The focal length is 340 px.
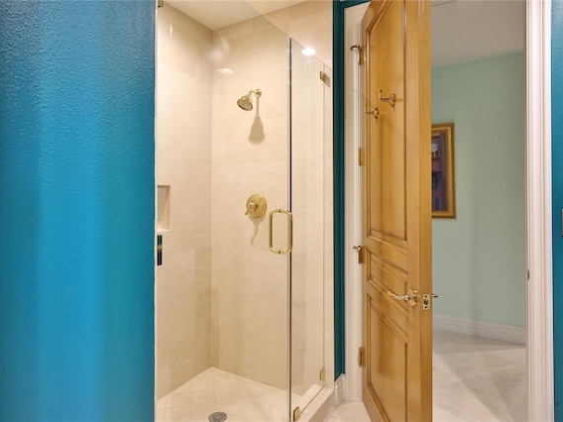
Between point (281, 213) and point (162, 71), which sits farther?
point (281, 213)

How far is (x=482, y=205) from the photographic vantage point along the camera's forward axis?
3.11m

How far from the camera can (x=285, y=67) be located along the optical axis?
6.31 ft

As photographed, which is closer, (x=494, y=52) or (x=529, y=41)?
(x=529, y=41)

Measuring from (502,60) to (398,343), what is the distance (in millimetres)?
2839

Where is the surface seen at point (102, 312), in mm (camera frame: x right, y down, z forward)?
(-454, 258, 861)

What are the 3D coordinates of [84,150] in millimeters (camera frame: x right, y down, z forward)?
(-473, -147, 816)

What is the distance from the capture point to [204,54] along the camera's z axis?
1.79m

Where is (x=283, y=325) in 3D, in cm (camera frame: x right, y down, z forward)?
(1, 66, 194)

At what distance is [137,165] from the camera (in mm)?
953

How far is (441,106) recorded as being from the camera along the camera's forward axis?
328 cm

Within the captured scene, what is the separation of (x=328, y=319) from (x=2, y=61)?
1.83 metres

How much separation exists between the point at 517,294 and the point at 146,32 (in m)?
3.45

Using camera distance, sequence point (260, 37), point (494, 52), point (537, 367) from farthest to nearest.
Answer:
point (494, 52) → point (260, 37) → point (537, 367)

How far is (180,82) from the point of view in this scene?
1.67m

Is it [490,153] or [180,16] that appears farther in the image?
[490,153]

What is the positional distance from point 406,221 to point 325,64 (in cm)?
111

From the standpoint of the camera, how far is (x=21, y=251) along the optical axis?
70 centimetres

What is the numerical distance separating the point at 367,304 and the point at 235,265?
2.66 feet

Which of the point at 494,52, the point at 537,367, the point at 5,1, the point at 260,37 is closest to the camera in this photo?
the point at 5,1

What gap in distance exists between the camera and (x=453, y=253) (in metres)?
3.26

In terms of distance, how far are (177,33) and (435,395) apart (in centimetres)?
261

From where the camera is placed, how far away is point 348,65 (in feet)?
6.79
